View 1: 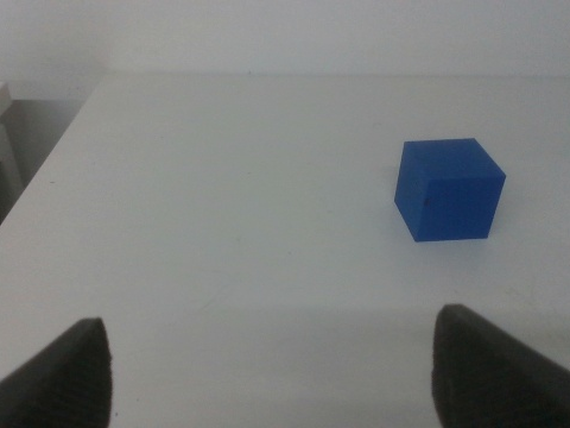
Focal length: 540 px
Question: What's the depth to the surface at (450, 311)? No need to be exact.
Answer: Approx. 112mm.

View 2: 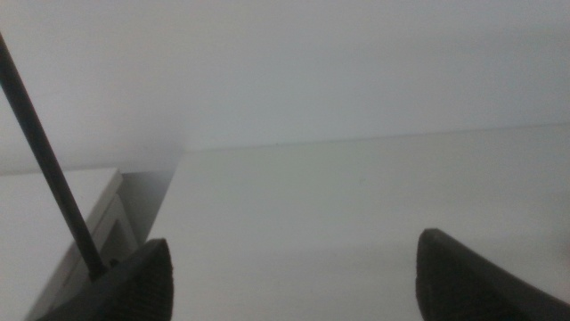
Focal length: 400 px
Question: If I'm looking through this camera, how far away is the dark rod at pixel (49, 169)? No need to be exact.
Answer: Approx. 452mm.

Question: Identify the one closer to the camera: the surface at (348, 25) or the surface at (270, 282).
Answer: The surface at (270, 282).

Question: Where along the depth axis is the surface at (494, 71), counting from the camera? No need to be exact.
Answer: Approx. 622mm.

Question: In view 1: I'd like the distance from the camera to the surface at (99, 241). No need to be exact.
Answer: Approx. 366mm.

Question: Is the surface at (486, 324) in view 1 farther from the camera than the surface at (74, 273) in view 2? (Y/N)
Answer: N.

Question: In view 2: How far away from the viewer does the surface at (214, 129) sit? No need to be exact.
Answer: Approx. 687mm.

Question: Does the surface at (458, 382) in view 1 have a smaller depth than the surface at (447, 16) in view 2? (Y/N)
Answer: Y.

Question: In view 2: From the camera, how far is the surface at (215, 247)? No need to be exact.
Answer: Approx. 496mm.

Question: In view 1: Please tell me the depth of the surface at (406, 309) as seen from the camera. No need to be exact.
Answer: Approx. 317mm.

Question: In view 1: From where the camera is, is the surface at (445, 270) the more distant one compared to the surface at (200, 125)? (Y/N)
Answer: N.

